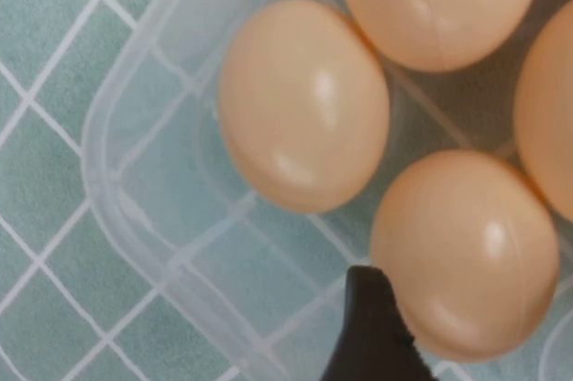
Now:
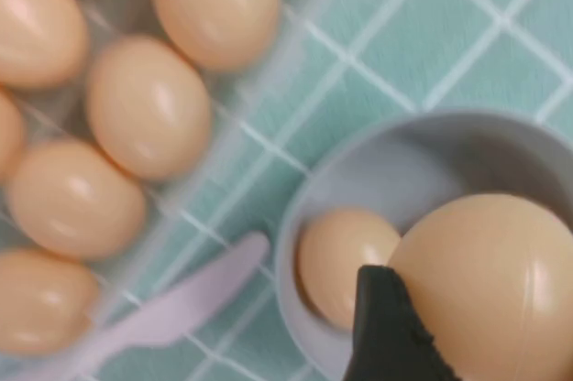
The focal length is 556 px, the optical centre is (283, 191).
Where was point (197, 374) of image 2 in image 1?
out of view
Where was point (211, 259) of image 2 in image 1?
out of view
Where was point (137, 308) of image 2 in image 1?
out of view
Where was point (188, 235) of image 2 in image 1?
out of view
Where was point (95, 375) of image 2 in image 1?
out of view
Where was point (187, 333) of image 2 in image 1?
out of view
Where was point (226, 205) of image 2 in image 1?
out of view
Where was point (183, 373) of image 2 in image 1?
out of view
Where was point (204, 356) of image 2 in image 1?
out of view
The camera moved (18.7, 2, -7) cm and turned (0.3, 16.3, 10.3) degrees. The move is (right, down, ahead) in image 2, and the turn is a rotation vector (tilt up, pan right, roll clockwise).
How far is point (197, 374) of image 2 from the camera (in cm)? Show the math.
Same point in image 1: out of view, so can't triangulate
Estimated depth: about 27.7 cm
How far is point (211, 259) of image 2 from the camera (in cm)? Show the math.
Same point in image 1: out of view, so can't triangulate
Estimated depth: about 26.3 cm
